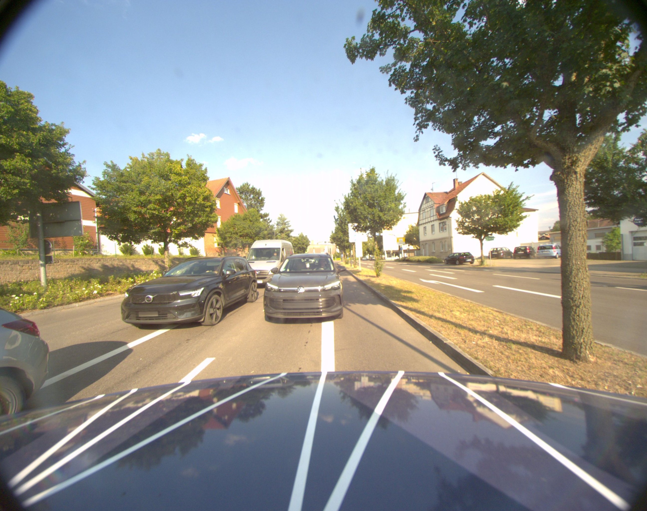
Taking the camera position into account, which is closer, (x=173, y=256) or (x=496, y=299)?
(x=496, y=299)

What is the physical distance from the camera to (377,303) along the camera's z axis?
25.1 ft

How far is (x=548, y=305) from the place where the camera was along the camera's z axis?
6.63 meters

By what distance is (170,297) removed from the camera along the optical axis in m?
4.53

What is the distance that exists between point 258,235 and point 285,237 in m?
23.5

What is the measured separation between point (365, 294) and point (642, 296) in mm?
8856

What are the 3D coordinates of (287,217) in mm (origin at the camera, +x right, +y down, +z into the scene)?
(-8583, -9334, 52633)

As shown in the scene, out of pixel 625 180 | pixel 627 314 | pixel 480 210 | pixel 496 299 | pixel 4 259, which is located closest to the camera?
pixel 627 314

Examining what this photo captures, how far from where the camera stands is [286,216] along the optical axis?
53.5 meters

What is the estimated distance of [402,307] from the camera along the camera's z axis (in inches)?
254

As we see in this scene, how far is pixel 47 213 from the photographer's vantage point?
8.46m

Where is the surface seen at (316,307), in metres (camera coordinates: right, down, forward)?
(-0.16, 1.00, 4.57)

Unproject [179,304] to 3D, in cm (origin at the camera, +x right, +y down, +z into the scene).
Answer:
(-294, 94, 458)

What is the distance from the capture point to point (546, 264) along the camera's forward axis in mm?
20572

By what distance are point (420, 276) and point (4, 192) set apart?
1981 cm

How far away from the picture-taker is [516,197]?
1948cm

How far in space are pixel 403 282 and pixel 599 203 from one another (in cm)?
1153

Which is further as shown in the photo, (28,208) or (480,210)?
(480,210)

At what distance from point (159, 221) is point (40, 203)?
595 centimetres

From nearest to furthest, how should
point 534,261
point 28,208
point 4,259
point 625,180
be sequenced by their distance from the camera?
point 28,208 < point 625,180 < point 4,259 < point 534,261

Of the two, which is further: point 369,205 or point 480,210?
point 480,210

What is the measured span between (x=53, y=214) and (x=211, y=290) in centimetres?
963

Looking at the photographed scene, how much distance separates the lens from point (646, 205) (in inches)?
450
